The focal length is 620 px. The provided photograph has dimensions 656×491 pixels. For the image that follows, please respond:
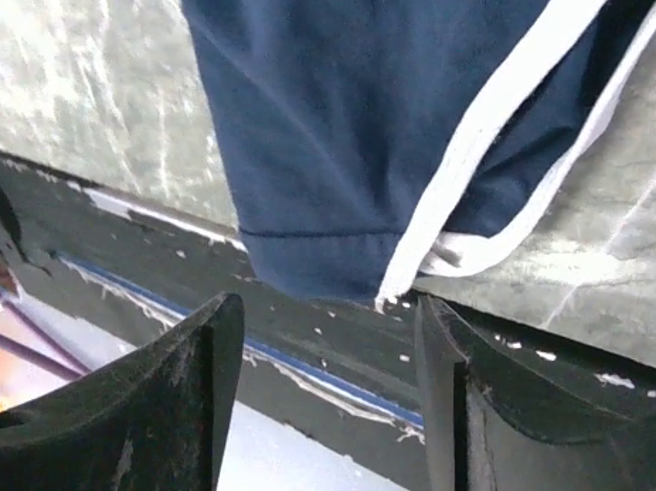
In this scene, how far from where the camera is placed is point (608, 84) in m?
0.12

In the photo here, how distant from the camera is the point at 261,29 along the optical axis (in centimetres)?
14.6

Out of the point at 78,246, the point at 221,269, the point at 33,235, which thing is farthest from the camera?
the point at 33,235

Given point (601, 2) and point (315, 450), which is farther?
point (315, 450)

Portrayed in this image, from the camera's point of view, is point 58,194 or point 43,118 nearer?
point 43,118

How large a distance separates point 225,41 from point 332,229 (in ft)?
0.20

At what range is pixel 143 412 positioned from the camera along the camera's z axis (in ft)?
0.27

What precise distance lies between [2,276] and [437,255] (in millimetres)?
397

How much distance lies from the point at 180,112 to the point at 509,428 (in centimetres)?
18.8

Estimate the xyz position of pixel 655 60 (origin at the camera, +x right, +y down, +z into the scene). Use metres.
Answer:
(0.065, -0.037, 0.118)

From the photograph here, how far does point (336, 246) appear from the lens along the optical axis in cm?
18.6

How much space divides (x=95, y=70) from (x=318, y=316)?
0.428 ft

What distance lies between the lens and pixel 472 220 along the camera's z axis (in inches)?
6.48

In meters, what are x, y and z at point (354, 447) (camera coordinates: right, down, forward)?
(0.013, 0.093, 0.285)

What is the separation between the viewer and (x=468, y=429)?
81mm

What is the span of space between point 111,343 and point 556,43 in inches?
14.45

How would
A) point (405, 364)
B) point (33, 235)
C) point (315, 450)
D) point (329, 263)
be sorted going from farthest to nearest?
1. point (33, 235)
2. point (315, 450)
3. point (405, 364)
4. point (329, 263)

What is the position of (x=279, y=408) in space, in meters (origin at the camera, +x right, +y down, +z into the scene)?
(-0.024, 0.081, 0.310)

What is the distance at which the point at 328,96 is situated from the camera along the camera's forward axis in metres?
0.15

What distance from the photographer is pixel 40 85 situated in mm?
278

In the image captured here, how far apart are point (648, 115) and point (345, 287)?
0.10m

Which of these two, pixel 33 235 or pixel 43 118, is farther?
pixel 33 235

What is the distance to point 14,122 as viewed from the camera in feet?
1.04
